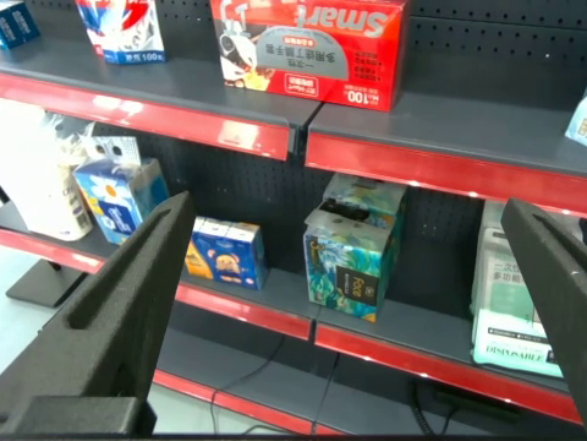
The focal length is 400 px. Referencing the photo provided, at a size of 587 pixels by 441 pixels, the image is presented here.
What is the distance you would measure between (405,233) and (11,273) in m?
1.275

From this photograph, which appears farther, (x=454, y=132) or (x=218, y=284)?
(x=218, y=284)

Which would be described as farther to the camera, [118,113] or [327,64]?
[118,113]

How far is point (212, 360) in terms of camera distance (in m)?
1.005

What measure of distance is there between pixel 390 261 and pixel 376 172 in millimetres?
301

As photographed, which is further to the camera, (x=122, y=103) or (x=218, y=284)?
(x=218, y=284)

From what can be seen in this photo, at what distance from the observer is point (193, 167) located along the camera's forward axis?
968 millimetres

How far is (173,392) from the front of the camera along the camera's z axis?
3.470 feet

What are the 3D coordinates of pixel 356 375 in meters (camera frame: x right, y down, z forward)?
(0.154, 0.384, 0.977)

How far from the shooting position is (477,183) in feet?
1.374

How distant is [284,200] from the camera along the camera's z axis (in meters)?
0.930

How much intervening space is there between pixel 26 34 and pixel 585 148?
0.842 m

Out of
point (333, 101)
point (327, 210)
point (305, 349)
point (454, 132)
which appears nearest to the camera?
point (454, 132)

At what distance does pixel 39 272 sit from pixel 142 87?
1.063 meters

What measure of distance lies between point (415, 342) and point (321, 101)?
434 millimetres

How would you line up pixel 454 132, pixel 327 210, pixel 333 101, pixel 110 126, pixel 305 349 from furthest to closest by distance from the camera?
1. pixel 305 349
2. pixel 110 126
3. pixel 327 210
4. pixel 333 101
5. pixel 454 132

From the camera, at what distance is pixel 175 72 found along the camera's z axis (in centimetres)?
58.6

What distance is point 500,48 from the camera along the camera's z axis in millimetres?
589

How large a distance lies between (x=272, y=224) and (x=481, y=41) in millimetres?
530

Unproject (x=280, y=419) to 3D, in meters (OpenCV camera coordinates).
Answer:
(-0.031, 0.466, 0.931)

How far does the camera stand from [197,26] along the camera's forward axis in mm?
740

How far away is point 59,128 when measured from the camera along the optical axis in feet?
2.486

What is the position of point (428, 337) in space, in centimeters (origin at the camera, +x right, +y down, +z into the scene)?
(23.5, 20.5, 68.4)
